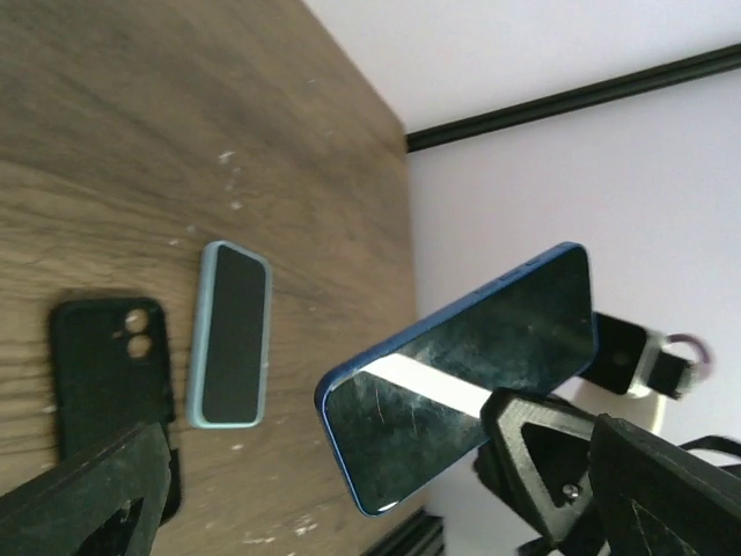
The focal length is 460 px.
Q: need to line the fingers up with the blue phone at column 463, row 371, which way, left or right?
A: From what I can see, right.
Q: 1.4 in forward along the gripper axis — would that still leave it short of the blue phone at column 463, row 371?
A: Yes.
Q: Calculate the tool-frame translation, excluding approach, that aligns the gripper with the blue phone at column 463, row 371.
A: Go 1.4 in to the right and 1.7 in down.
